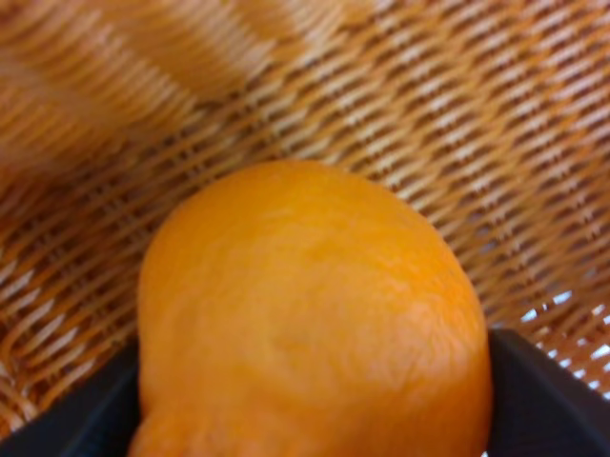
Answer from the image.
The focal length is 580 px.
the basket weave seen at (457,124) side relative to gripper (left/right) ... right
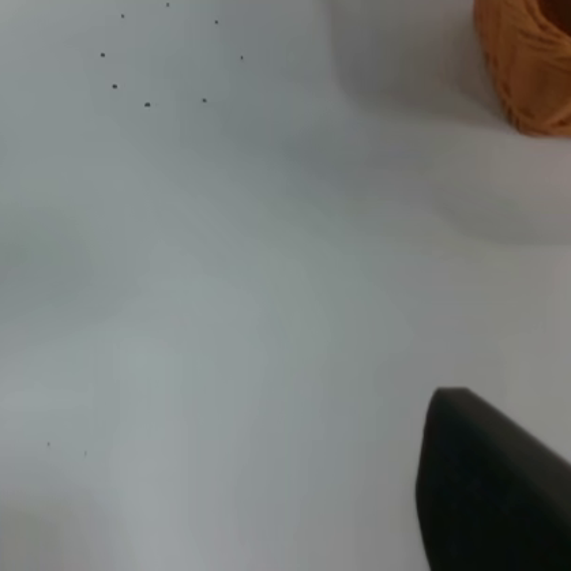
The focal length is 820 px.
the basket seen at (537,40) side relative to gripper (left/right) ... right
